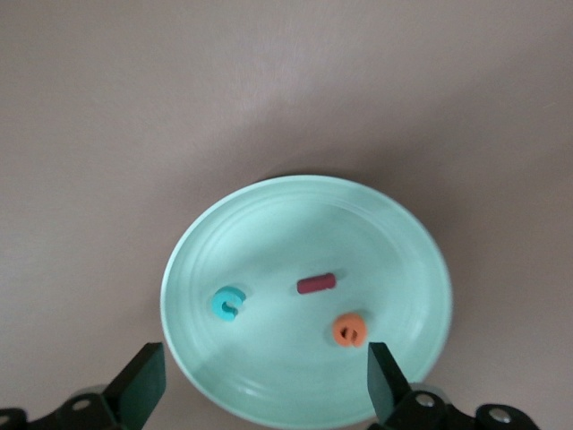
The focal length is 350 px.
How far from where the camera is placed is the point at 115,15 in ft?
0.682

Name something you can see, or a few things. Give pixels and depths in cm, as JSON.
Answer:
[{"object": "green plate", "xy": [269, 225], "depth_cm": 23.7}]

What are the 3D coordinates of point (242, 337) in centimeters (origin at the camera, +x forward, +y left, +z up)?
(26.2, 3.6, -8.9)

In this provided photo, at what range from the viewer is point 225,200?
212 mm

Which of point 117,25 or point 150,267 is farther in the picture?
point 150,267

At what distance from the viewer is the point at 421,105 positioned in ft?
0.731

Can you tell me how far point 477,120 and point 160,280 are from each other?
0.247 metres

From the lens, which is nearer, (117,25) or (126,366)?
(126,366)

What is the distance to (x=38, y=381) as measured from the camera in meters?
0.281

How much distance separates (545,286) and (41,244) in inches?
14.69

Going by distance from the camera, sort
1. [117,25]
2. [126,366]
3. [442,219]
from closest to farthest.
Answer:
[126,366]
[117,25]
[442,219]

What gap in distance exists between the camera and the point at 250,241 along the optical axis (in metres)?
0.241

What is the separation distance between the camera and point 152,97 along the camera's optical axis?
221 millimetres

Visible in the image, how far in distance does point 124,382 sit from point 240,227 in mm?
130

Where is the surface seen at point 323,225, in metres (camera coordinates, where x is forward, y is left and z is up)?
(0.238, -0.024, -0.004)

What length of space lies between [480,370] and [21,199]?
0.369m

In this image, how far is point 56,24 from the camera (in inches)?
8.24

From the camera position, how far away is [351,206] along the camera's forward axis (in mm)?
228
